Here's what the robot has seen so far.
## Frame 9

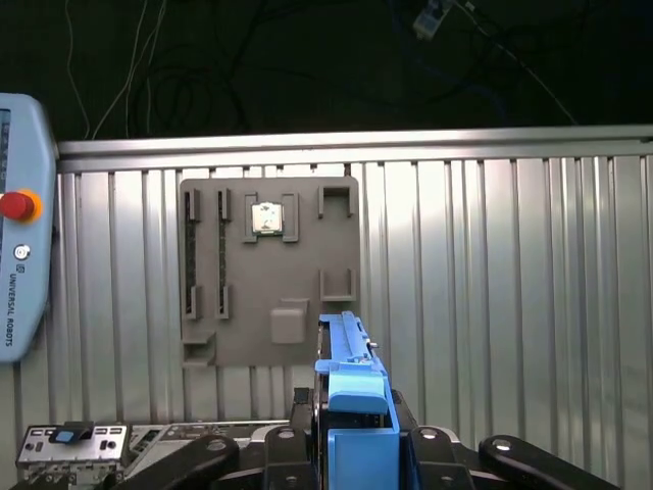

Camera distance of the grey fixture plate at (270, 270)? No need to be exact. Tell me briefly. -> Somewhere near 18 inches.
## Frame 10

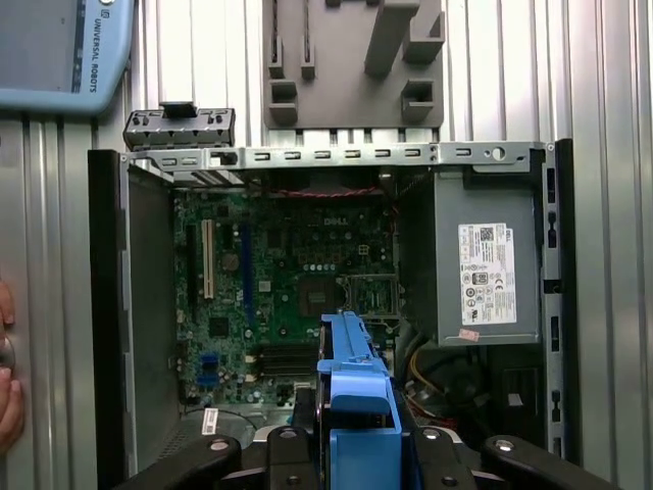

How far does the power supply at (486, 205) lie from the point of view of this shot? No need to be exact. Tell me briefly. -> It's 12 inches away.
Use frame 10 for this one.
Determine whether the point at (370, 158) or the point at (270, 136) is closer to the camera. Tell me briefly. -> Closer: the point at (370, 158)
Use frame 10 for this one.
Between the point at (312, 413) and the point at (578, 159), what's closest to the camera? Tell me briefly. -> The point at (312, 413) is closest.
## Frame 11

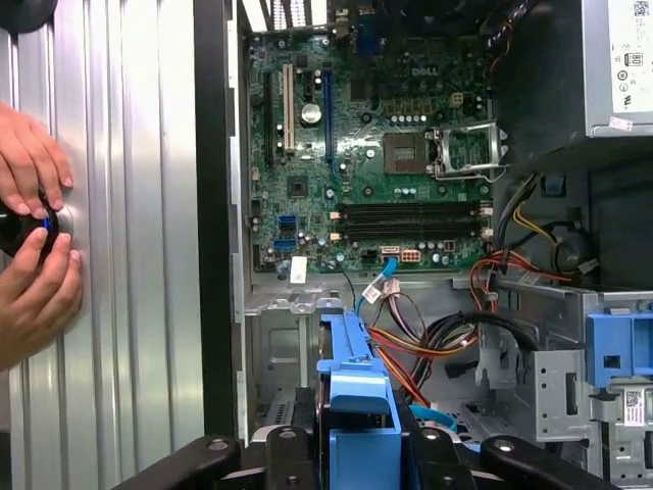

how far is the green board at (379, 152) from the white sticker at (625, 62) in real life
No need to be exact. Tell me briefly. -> About 8 inches.
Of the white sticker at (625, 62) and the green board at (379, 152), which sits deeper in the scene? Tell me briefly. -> The green board is farther.
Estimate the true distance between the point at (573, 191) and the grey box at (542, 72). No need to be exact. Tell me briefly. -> Looks like 6 inches.
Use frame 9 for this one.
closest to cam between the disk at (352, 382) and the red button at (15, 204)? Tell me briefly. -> The disk is the nearer one.
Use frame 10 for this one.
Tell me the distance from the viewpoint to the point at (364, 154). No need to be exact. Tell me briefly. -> Looks like 12 inches.
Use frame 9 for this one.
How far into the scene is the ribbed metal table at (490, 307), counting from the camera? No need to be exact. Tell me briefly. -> The camera is 19 inches from the ribbed metal table at (490, 307).
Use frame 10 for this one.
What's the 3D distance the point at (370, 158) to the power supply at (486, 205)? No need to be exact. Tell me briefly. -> It's about 4 inches.
